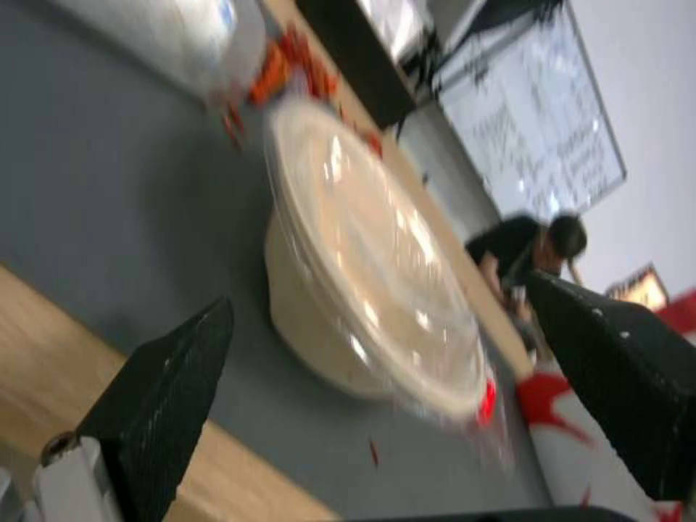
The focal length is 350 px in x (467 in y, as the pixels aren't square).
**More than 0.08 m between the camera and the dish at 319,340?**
Yep

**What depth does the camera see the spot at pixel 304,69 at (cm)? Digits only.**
36.7

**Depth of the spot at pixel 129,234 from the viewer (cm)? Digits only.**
15.6

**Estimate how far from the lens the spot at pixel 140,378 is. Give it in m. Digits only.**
0.081

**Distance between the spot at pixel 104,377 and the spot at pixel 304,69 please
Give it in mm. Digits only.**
305

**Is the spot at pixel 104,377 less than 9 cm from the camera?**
Nope

